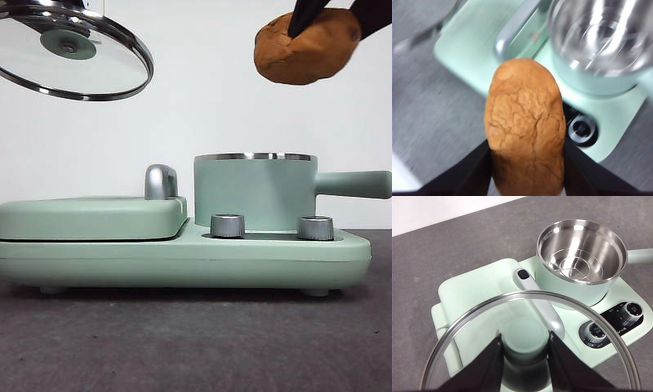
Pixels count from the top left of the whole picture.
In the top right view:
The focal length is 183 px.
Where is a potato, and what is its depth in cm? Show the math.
Pixel: (524, 122)
Endpoints: (484, 126), (565, 126)
Span in the image = 565 - 484 = 81 px
Actual span ≈ 4.7 cm
Distance from the camera = focal length × actual span / span in the image = 183 × 4.7 / 81 = 10.6 cm
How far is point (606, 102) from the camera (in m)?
0.280
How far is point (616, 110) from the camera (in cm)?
27.3
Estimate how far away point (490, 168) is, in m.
0.105
